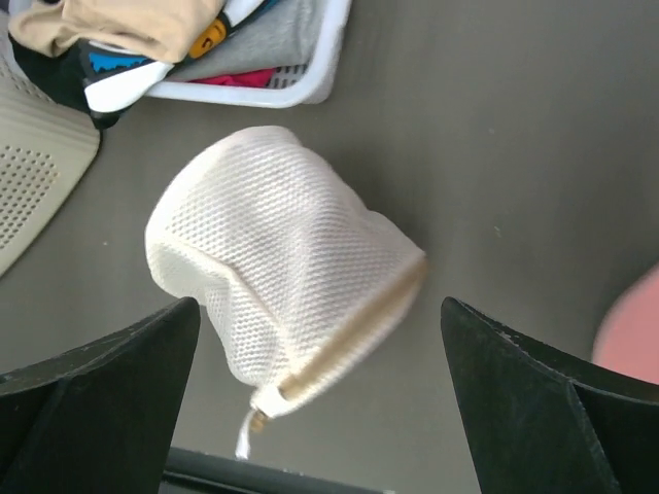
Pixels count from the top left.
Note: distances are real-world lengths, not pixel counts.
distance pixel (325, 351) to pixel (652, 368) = 233 mm.
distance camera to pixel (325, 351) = 242 mm.
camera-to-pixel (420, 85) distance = 366 mm.
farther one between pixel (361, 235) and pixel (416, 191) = Pixel (416, 191).
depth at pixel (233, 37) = 355 mm.
